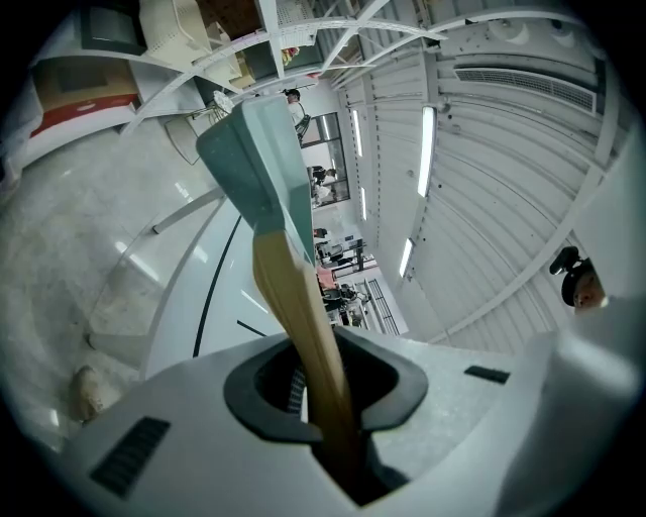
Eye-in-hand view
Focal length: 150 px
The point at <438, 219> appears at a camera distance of 2.20 metres.
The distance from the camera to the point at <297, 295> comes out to 0.07 metres.
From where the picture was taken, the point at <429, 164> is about 1.53 metres away.
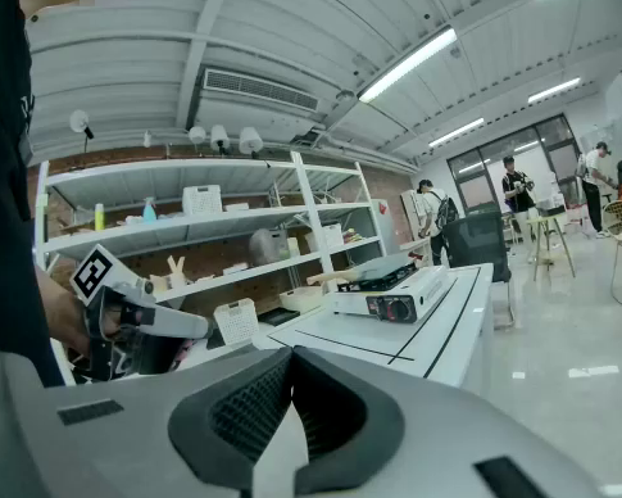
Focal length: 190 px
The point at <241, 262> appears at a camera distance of 1.86 metres.
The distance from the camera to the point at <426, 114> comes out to 2.93 metres.
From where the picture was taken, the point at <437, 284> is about 0.50 metres away.
